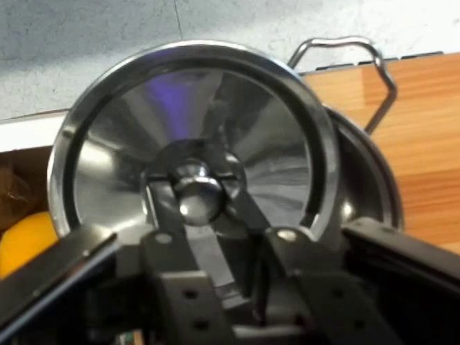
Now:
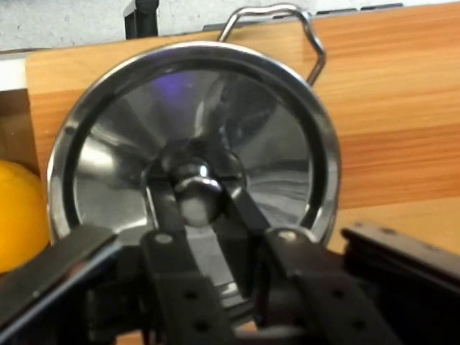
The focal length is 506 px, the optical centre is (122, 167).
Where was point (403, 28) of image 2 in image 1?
[459, 71]
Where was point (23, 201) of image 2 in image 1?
hidden
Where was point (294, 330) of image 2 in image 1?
on the gripper
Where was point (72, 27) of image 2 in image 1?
hidden
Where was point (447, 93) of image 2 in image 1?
out of view
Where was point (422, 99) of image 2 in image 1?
out of view
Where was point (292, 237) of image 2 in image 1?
on the gripper
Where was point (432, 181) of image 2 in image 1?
out of view
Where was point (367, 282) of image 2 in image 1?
on the gripper
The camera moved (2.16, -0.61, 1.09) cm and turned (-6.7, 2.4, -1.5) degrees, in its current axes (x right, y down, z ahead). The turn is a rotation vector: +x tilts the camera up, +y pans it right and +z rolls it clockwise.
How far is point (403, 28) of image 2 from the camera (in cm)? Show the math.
Match in image 1: (459, 71)
Lens distortion: small
With the camera's turn undone = (459, 71) rotated by (6.7, -2.4, 1.5) degrees = (441, 20)
Shift in x = 441 - 403 = 38 px
Pixels from centre = 441 - 122 = 319 px
Depth = (focal length * move right - pixels from centre * move ahead) / shift = (506 * 2.16 - 319 * 1.09) / 38 = (1092.96 - 347.71) / 38 = 745.25 / 38 = 19.6 cm
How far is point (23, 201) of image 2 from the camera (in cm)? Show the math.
Match in image 1: hidden, so can't triangulate
Depth ~ 25.6 cm
